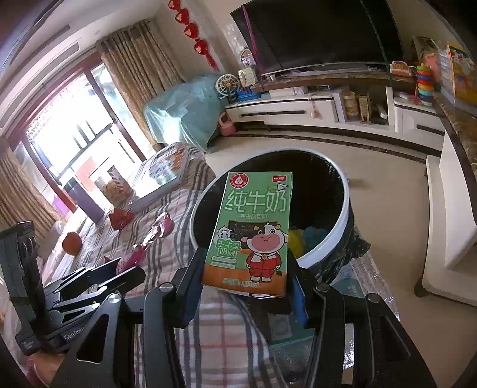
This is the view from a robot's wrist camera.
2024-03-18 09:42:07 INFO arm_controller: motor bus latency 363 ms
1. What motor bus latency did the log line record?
363 ms
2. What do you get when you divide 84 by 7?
12
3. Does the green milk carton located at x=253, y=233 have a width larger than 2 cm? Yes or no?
yes
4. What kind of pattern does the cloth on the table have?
Stripes
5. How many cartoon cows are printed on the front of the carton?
There is one cartoon cow on the front.
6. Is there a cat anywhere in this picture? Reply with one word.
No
